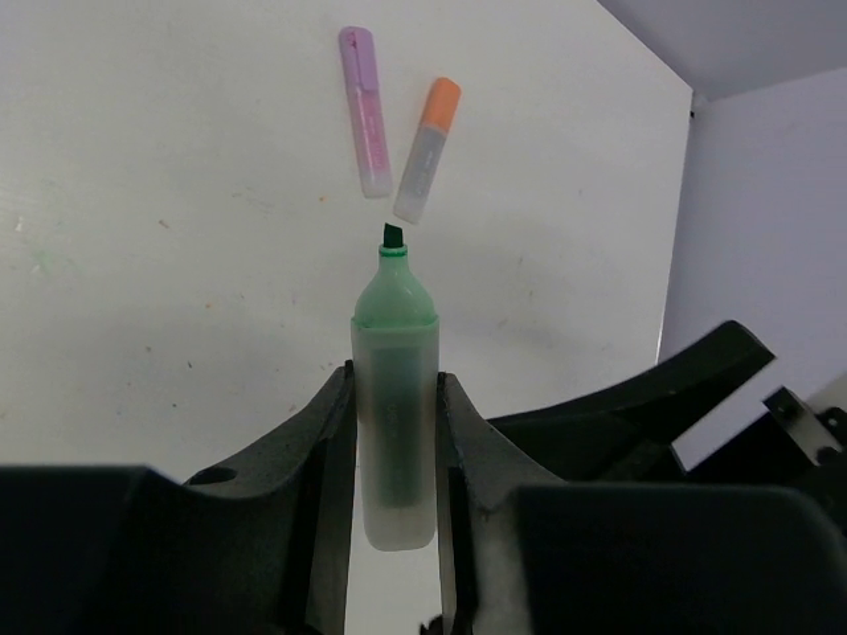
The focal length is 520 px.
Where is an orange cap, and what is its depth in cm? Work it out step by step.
Position in the image: (442, 102)
Edges: (434, 125), (449, 80)
Apparent span = sqrt((449 - 434)^2 + (125 - 80)^2) = 47 px
Actual span: about 3.9 cm
Distance = focal length * actual span / apparent span = 520 * 3.9 / 47 = 43.1 cm
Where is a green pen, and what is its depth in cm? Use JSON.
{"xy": [395, 320], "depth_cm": 13.3}
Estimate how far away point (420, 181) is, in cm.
41.3
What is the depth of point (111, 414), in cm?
30.0
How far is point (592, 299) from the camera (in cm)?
58.1
